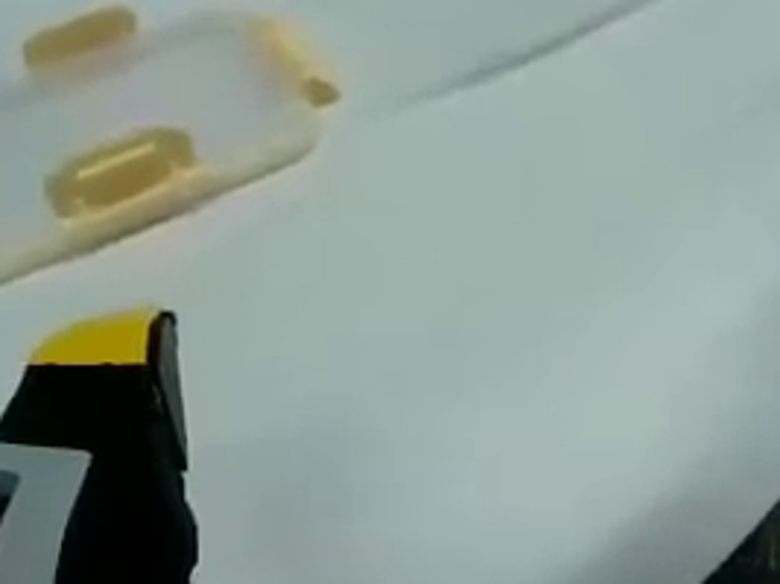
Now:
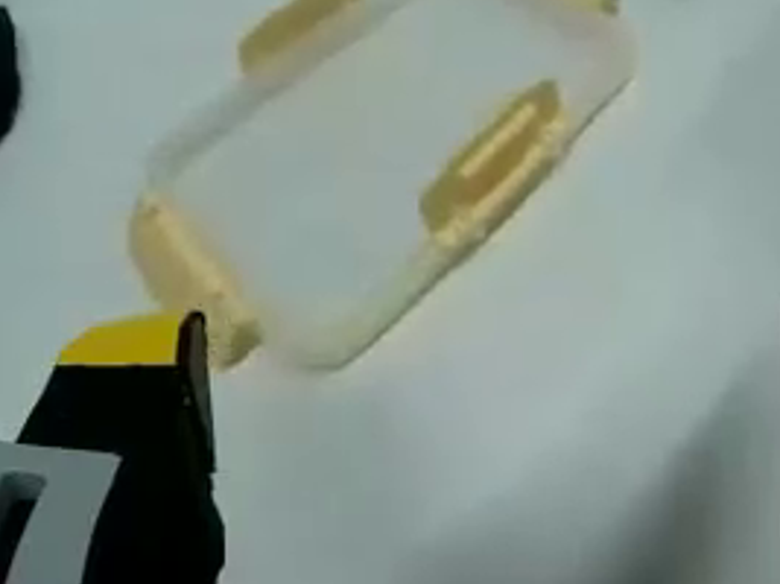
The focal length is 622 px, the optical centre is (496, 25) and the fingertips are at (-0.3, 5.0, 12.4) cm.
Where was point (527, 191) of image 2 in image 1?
[163, 217]
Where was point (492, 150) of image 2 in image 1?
[108, 167]
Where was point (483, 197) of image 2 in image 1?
[111, 204]
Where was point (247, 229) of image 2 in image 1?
out of view
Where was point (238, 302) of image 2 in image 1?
out of view
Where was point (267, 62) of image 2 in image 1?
[45, 66]
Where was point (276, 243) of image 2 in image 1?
out of view
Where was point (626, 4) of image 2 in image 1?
[345, 96]
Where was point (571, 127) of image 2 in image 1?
[220, 181]
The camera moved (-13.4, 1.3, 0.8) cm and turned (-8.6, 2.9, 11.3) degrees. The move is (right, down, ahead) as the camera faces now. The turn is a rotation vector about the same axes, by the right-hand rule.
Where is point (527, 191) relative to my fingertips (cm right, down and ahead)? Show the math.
Match in image 1: (163, 217)
Lens distortion: too large to triangulate
Depth ≈ 19.4 cm
Right of the camera = (x - centre x) · depth / focal length = (527 - 496) · 19.4 / 622 = 1.0 cm
Down from the camera = (y - centre y) · depth / focal length = (191 - 25) · 19.4 / 622 = 5.2 cm
From the fingertips = (right, down, depth) - fingertips = (1.0, 5.2, 19.4) - (-0.3, 5.0, 12.4) = (1.3, 0.2, 7.0) cm
Is that point where the fingertips would close? no
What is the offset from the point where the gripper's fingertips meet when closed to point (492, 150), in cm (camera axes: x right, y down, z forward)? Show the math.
Match in image 1: (108, 167)
Lens distortion: too large to triangulate
Depth ≈ 17.3 cm
Right of the camera = (x - centre x) · depth / focal length = (492 - 496) · 17.3 / 622 = -0.1 cm
Down from the camera = (y - centre y) · depth / focal length = (150 - 25) · 17.3 / 622 = 3.5 cm
From the fingertips = (right, down, depth) - fingertips = (-0.1, 3.5, 17.3) - (-0.3, 5.0, 12.4) = (0.2, -1.5, 4.9) cm
Is that point where the fingertips would close? no
